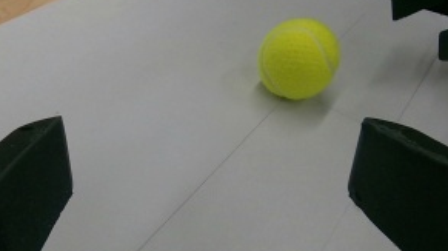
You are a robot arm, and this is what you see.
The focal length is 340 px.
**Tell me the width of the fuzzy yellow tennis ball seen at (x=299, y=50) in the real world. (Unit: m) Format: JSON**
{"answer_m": 0.064}

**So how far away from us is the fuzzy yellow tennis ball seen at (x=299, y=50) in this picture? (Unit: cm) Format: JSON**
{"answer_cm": 25.9}

